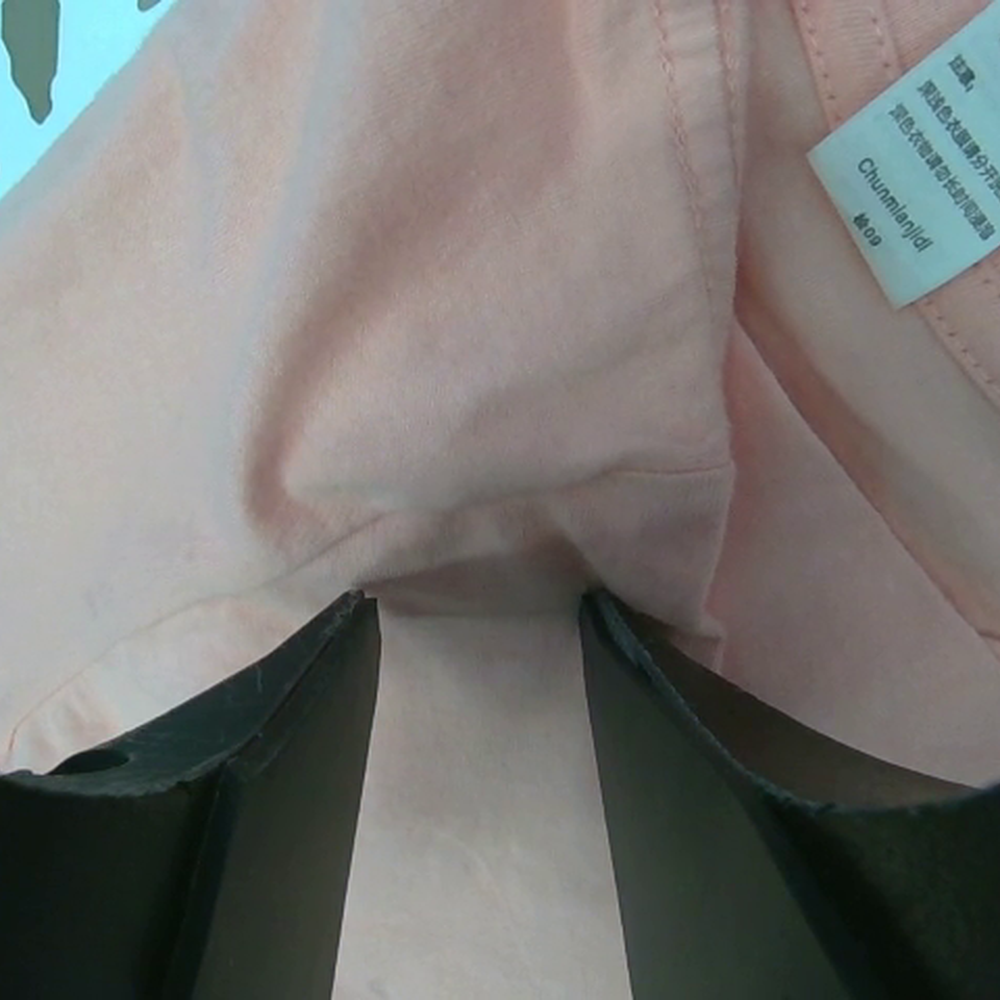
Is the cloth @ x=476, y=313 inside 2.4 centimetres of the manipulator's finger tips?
No.
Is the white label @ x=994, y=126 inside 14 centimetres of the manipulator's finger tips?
Yes.
